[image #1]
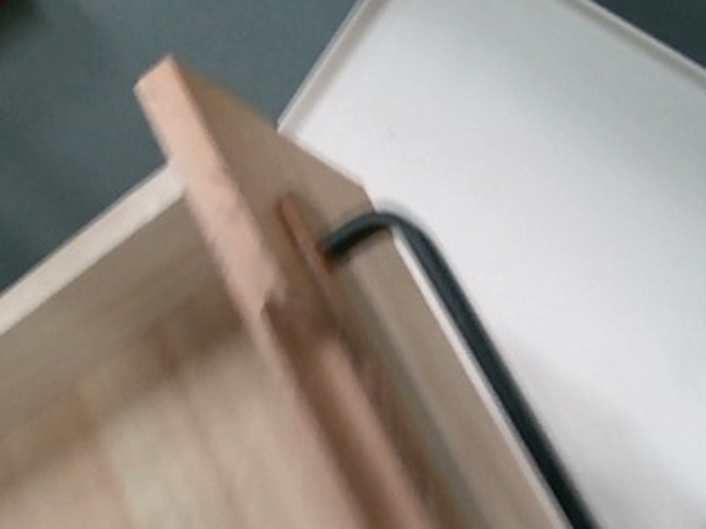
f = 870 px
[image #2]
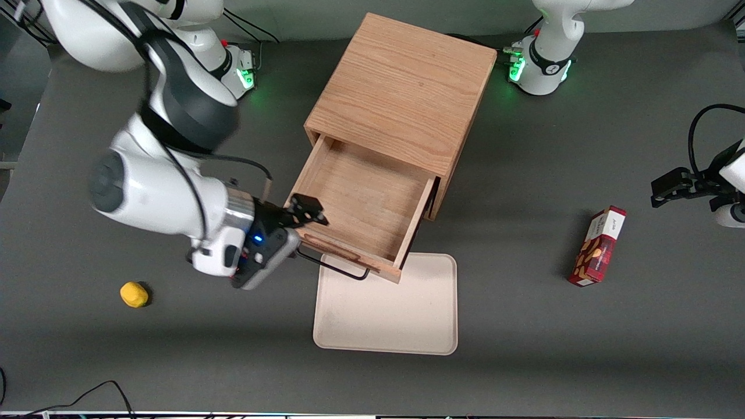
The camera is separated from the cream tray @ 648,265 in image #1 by 495 millimetres.
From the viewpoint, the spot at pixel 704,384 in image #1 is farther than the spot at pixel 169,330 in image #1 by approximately 145 millimetres.
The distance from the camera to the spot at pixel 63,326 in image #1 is 308 millimetres.
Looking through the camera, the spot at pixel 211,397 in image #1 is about 321 millimetres away.
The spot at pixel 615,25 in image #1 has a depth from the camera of 515 millimetres.
